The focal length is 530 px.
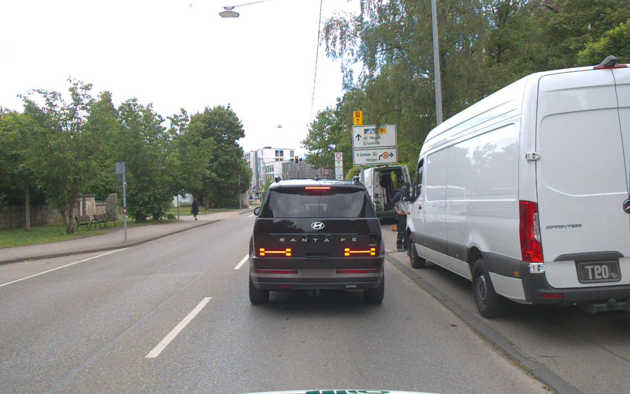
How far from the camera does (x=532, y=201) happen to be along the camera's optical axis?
507 centimetres

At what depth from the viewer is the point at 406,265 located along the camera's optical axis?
11.2 meters

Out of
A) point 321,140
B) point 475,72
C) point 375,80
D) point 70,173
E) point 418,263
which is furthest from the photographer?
point 321,140

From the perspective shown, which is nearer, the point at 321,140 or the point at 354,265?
the point at 354,265

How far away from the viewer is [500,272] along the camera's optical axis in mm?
6190

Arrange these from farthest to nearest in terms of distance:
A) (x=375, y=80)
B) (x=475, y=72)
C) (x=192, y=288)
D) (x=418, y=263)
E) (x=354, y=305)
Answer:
(x=375, y=80), (x=475, y=72), (x=418, y=263), (x=192, y=288), (x=354, y=305)

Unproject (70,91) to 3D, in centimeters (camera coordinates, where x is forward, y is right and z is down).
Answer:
(2258, -1064, -415)

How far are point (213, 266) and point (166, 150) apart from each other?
2831cm

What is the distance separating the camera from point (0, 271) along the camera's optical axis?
13.4m

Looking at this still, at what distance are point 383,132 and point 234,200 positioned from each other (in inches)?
2034

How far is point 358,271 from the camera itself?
21.8 feet

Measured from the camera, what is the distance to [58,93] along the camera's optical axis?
22.1 metres

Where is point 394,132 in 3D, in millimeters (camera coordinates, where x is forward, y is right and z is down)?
(23934, 3355, -2633)

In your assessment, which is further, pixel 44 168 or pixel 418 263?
pixel 44 168

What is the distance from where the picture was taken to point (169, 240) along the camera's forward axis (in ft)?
71.0

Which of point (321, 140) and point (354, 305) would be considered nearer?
point (354, 305)

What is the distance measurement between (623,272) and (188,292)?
6027mm

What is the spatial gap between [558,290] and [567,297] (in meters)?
0.11

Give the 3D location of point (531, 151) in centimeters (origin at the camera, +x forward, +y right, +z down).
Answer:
(514, 205, -39)

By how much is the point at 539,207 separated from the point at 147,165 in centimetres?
3093

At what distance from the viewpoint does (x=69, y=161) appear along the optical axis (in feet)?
72.1

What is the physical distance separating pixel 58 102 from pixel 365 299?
19508 millimetres

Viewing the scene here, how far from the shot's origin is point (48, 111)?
72.6ft
